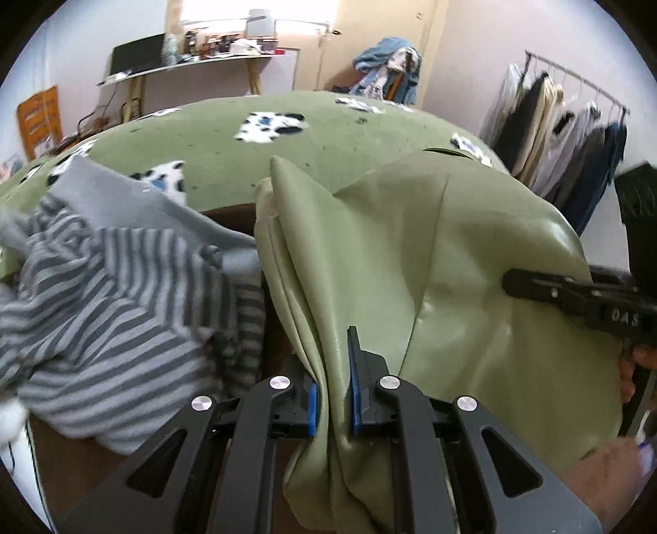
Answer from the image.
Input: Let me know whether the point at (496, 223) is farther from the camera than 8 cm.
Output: yes
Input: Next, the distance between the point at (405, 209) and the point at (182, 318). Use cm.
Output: ~20.3 cm
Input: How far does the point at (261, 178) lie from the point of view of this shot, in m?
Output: ~0.270 m
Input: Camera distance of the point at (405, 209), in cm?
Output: ~16.1 cm
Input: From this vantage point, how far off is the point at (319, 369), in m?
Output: ~0.086 m
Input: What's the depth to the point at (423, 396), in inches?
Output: ~2.7 in
